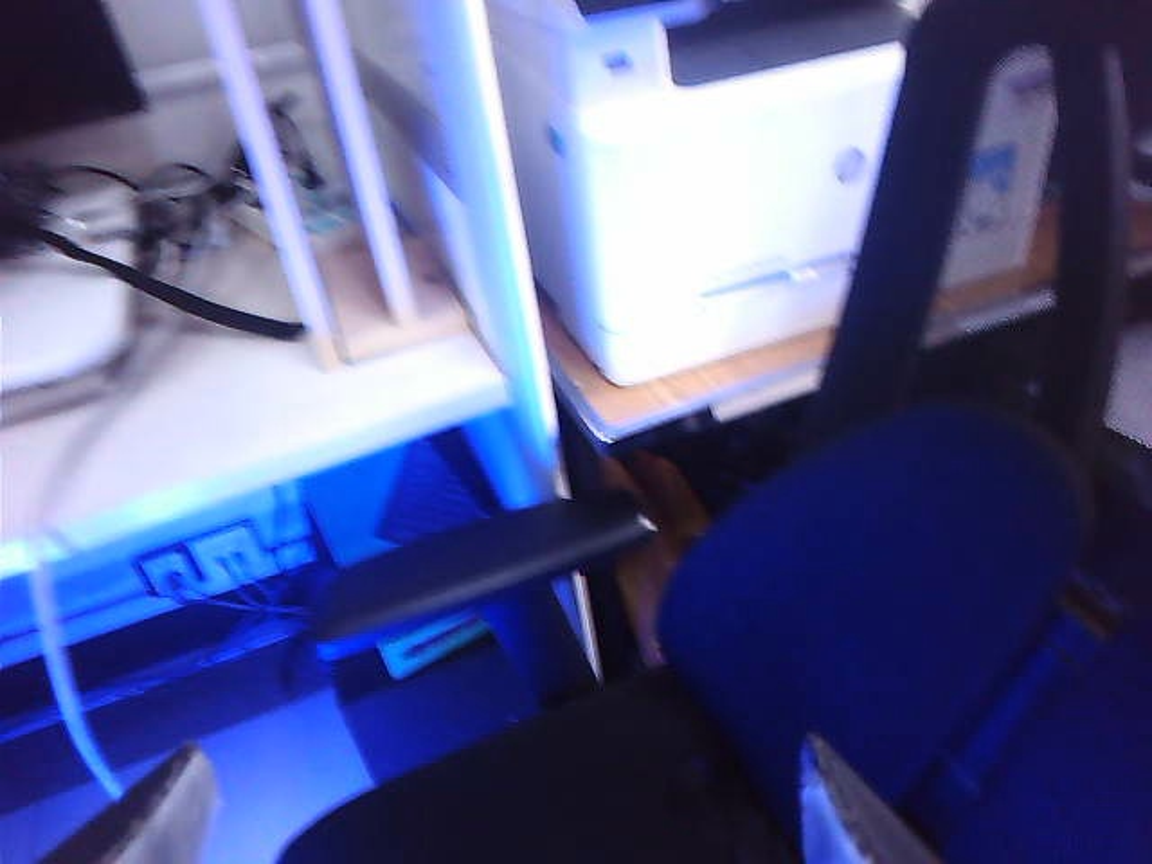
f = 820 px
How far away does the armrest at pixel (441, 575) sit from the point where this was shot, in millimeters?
roughly 597 millimeters
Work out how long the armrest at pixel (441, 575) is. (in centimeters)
roughly 25.4 centimeters
